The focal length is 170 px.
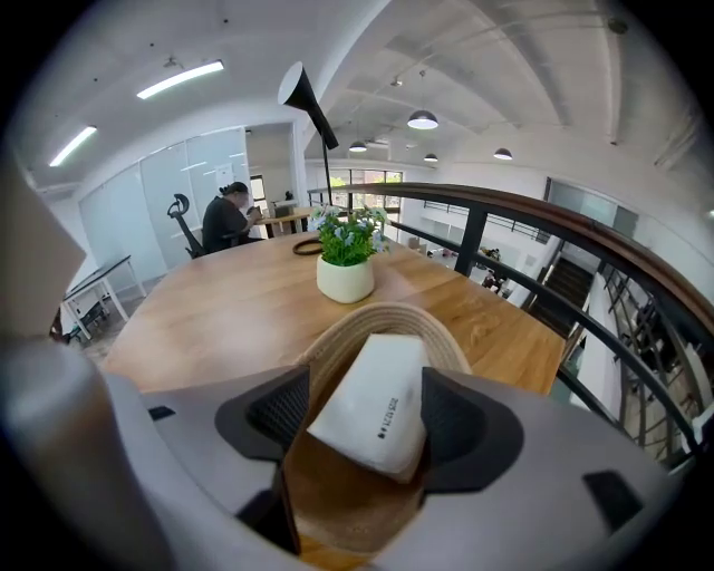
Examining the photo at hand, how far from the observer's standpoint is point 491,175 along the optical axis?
146.83 inches

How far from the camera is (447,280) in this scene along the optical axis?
0.421 metres

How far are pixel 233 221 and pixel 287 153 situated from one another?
514.2cm

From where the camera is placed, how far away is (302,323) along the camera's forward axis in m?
0.298

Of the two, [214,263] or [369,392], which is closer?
[369,392]

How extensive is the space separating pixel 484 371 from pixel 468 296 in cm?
20.3

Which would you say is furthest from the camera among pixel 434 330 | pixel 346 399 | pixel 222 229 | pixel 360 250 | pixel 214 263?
pixel 222 229

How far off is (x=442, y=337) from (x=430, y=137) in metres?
7.321

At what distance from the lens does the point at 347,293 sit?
34.2 centimetres

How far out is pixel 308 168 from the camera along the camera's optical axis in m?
4.999

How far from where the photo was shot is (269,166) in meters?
4.409

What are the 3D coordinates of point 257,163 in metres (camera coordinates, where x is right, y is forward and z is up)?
(-3.281, 4.186, 4.014)

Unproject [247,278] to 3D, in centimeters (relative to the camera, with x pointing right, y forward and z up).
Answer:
(-34.3, 46.0, 3.2)

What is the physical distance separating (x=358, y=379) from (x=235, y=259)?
0.724 metres

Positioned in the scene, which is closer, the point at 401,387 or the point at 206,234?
the point at 401,387

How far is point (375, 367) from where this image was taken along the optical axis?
0.126m

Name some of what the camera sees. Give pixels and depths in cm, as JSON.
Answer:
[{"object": "round woven holder", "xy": [335, 335], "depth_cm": 17.2}, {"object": "white tissue pack", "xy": [373, 402], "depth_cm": 10.2}]

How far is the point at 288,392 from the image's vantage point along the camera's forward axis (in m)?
0.066
